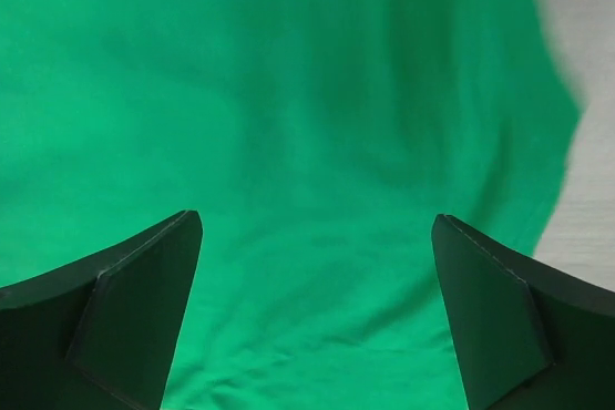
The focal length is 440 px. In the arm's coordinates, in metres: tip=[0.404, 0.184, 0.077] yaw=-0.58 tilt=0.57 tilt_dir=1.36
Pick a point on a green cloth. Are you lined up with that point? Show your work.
Green cloth: pixel (321, 77)
Spot straight below the gripper: (344, 167)
Error right in the image ≈ -0.011 m
Error up in the image ≈ 0.042 m
Image right, in the arm's axes = (cos(yaw), sin(yaw)) = (cos(-0.58), sin(-0.58)) = (0.836, -0.548)
Image up, in the arm's axes = (-sin(yaw), cos(yaw)) = (0.548, 0.836)
Move = error right · image right + error up · image up = -0.011 · (0.836, -0.548) + 0.042 · (0.548, 0.836) = (0.014, 0.041) m
New position = tip + move = (0.404, 0.184) + (0.014, 0.041) = (0.418, 0.225) m
Length of the move = √(0.014² + 0.041²) = 0.043 m
Lined up (within 0.02 m)? 0.043 ≥ 0.02, so no
